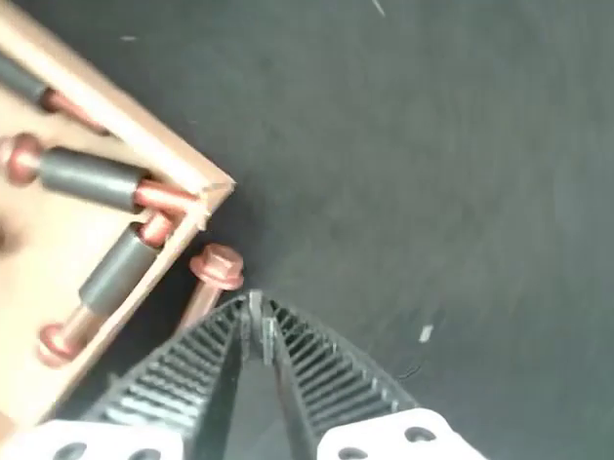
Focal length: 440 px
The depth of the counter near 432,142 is 13.8 cm.
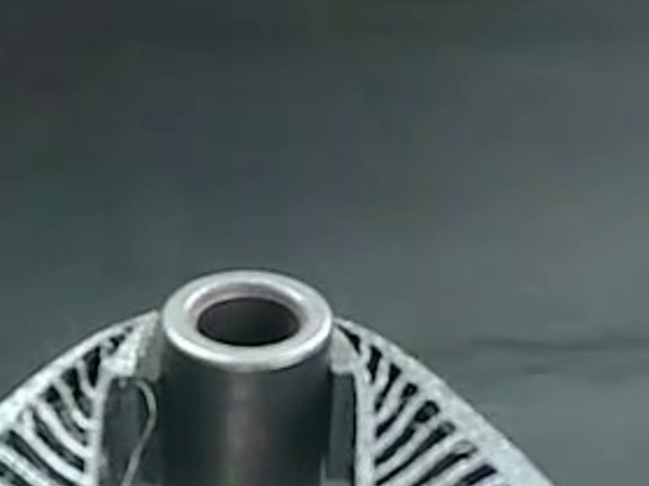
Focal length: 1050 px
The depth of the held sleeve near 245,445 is 12.0 cm.
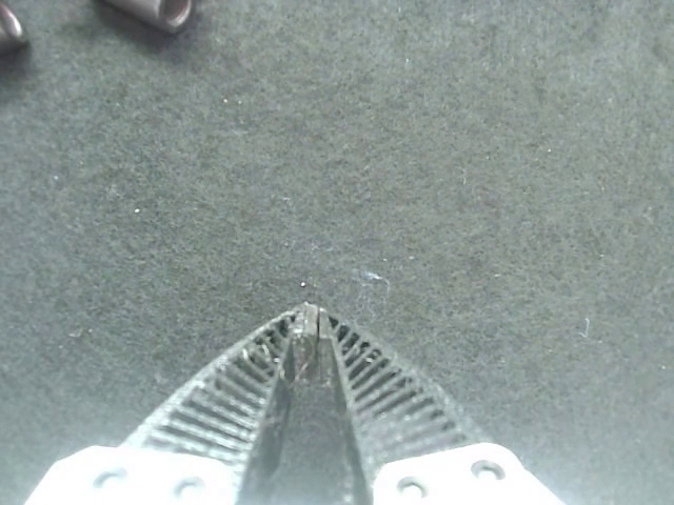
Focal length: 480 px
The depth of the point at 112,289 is 14.5 cm.
